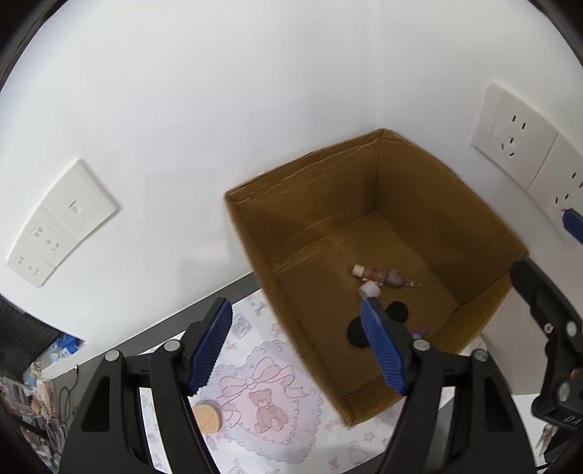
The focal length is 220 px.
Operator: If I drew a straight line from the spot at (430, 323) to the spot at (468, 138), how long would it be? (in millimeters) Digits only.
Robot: 314
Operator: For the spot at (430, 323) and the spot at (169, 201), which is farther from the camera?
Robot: spot at (430, 323)
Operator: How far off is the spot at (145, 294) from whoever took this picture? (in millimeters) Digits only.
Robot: 381
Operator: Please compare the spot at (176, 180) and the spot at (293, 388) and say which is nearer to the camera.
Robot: spot at (176, 180)
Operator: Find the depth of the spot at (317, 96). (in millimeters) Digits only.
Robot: 266
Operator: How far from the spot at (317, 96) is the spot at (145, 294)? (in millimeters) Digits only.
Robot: 478
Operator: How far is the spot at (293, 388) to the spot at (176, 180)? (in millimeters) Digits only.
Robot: 368
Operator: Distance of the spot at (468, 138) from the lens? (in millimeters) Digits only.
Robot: 203
